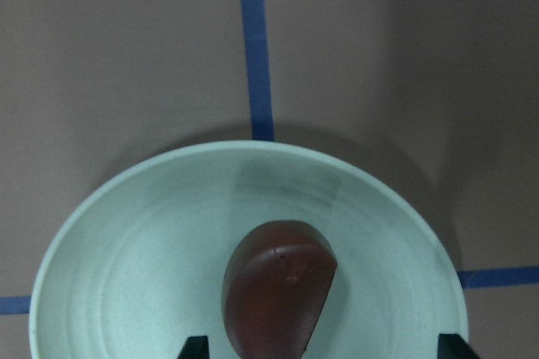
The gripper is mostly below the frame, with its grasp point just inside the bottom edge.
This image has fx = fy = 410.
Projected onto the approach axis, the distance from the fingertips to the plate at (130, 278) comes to 1.8 inches.
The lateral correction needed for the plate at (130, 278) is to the left.
